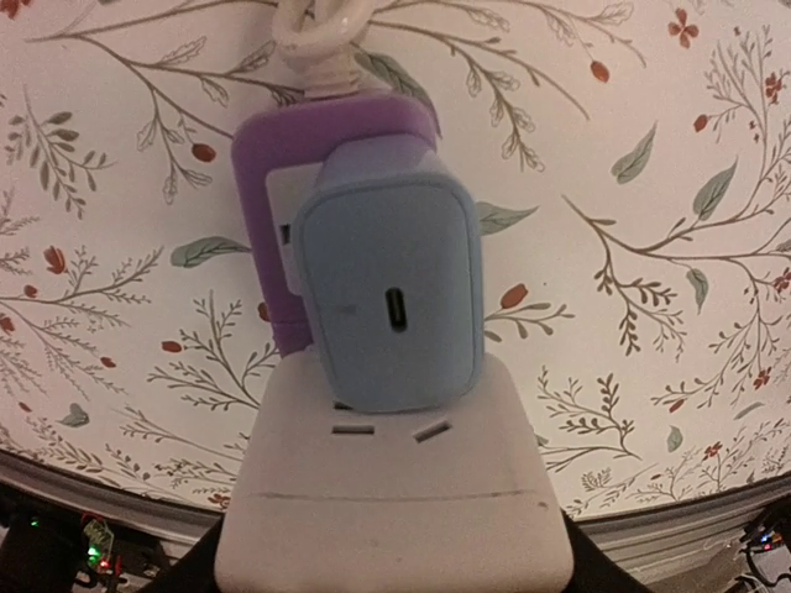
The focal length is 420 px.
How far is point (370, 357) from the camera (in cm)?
7.1
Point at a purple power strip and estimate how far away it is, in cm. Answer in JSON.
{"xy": [289, 136], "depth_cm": 8.2}
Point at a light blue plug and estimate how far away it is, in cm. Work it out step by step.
Position in the image: (386, 231)
Opposite edges: (302, 289), (480, 260)
Size in pixels = sqrt((480 - 302)**2 + (289 - 260)**2) = 180 px
Real size ~ 2.8 cm
Distance from the camera = focal length * real size / size in pixels = 420 * 2.8 / 180 = 6.5 cm
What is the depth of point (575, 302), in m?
0.152
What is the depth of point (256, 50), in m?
0.105
